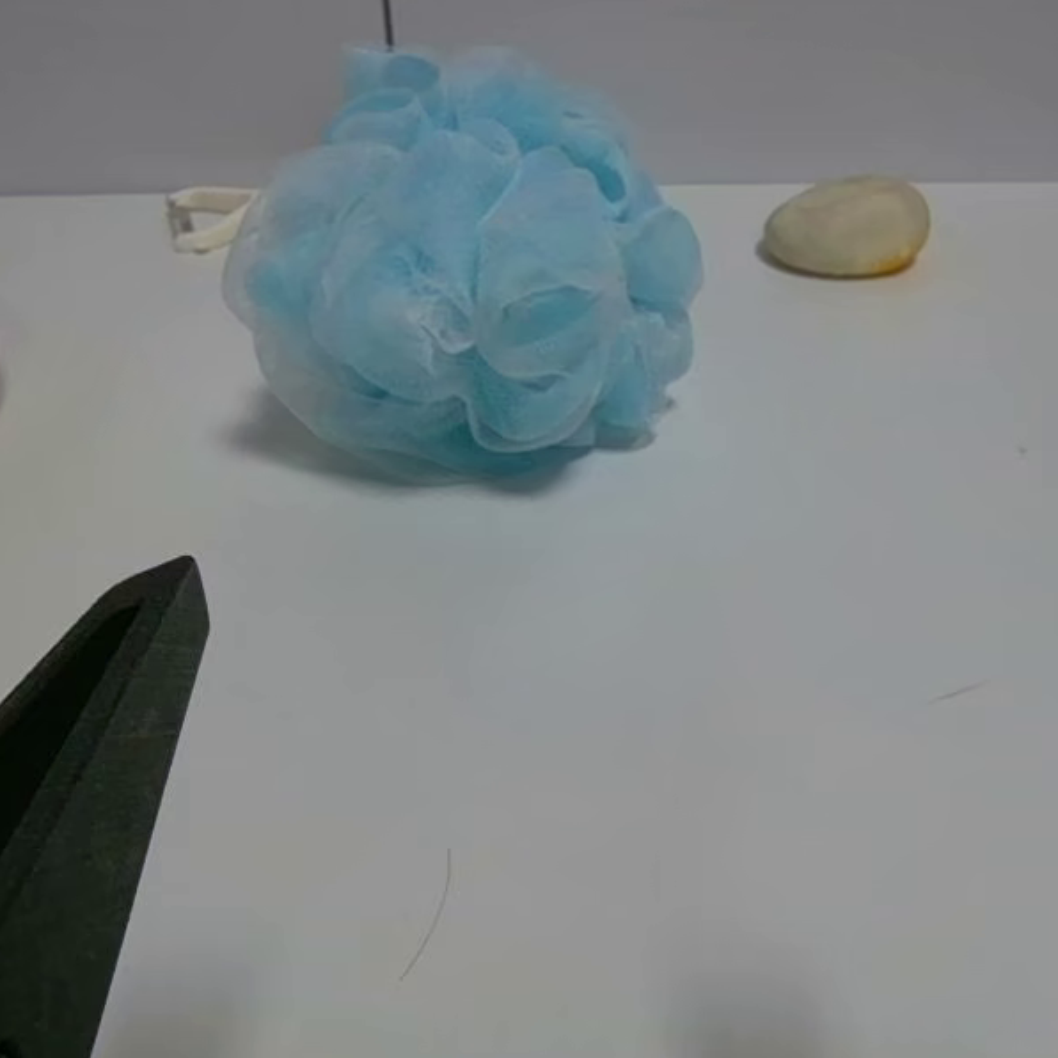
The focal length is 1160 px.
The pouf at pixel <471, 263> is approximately 13.8 cm in width.
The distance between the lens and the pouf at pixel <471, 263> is 31.5 cm.
